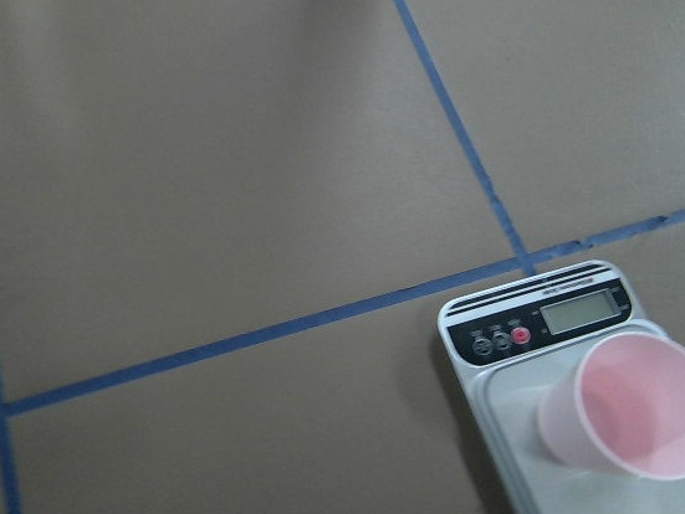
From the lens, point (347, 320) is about 43 cm away.
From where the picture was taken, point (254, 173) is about 47 cm away.
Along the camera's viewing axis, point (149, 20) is 52 cm out.
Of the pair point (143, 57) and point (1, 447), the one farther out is point (143, 57).
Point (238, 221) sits 45 cm from the camera.
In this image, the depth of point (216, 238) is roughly 45 cm.
